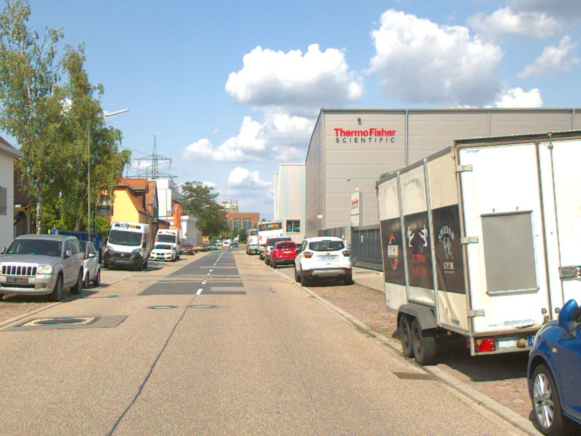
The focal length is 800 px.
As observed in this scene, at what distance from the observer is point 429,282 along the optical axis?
11.0 metres

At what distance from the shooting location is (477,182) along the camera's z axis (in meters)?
9.34

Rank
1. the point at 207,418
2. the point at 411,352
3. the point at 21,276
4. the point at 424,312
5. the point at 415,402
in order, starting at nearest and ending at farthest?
the point at 207,418 → the point at 415,402 → the point at 424,312 → the point at 411,352 → the point at 21,276

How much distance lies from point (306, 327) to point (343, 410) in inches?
296

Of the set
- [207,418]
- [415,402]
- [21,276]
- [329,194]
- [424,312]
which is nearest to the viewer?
[207,418]

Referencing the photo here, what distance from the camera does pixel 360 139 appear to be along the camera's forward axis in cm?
5931

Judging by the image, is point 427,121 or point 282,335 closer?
point 282,335

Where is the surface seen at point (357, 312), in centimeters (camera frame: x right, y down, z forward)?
(158, 210, 1879)

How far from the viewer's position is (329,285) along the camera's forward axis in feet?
96.6

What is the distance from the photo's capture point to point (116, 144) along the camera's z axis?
49319mm

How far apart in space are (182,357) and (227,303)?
9.39 m

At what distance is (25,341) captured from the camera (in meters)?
13.0

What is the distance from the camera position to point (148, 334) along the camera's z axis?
533 inches

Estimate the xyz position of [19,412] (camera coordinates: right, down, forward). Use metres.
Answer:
(-2.55, 1.75, 7.38)

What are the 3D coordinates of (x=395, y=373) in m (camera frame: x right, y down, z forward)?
(1.32, 1.86, 10.09)

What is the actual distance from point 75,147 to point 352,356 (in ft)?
102

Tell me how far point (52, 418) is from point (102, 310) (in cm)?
1193

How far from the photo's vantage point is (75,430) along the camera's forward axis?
6686 mm

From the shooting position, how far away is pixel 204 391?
329 inches

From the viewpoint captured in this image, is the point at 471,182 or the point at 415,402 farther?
the point at 471,182

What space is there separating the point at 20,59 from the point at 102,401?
1264 inches

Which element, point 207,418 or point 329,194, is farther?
point 329,194

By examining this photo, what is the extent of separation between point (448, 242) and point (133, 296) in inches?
586
